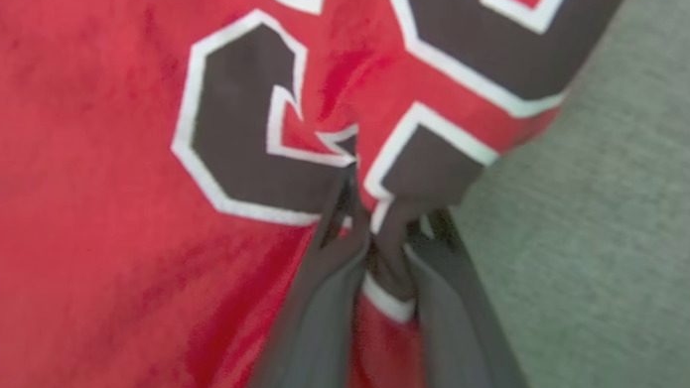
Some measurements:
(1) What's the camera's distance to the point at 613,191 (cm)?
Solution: 10.4 cm
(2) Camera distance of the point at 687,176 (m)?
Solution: 0.101 m
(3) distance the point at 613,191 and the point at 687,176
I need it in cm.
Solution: 1.6 cm
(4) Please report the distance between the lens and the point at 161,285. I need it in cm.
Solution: 11.2 cm
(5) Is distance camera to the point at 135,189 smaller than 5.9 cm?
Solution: no
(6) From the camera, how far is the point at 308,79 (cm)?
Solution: 9.8 cm
